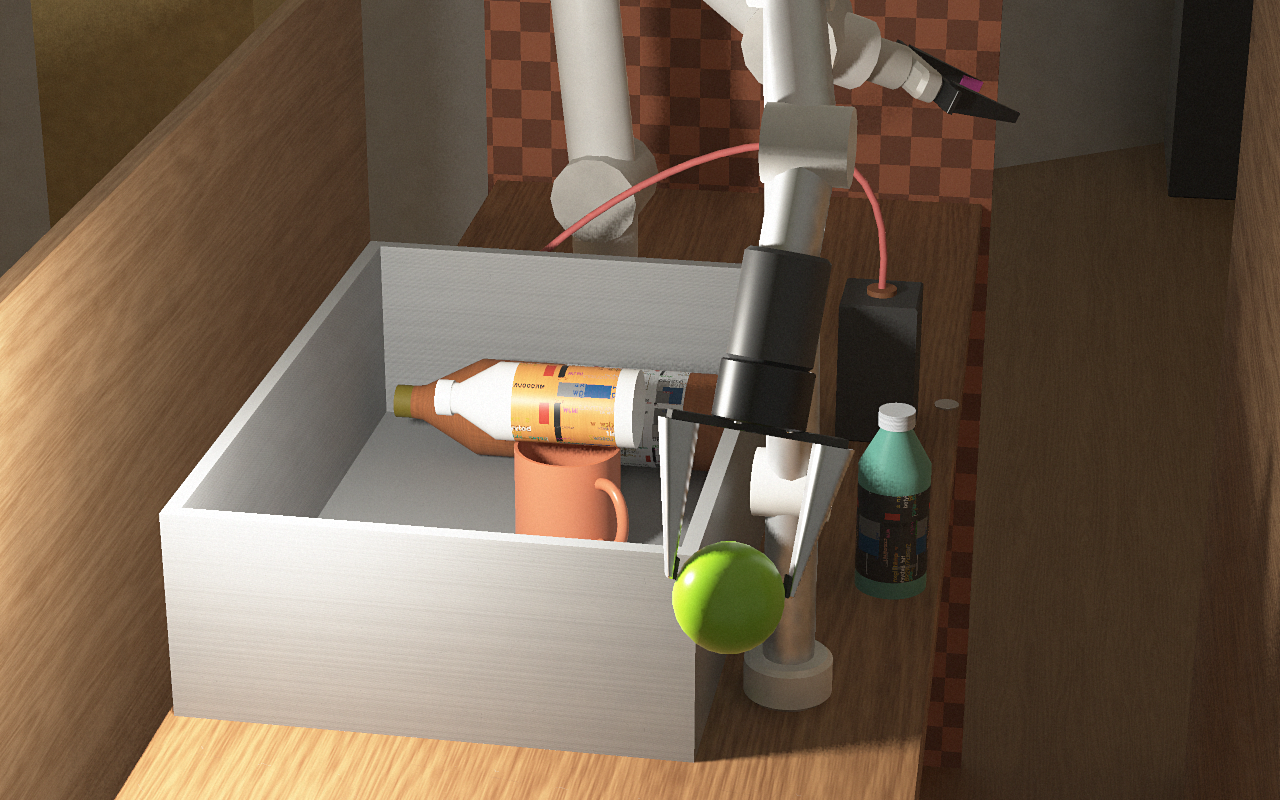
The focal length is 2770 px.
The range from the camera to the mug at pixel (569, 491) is 2.29 meters.
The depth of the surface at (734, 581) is 1.75 meters.
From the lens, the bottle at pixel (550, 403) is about 2.28 meters away.
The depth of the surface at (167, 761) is 2.04 meters.
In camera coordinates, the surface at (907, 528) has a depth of 2.26 meters.
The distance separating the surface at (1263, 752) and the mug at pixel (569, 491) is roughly 0.67 meters.
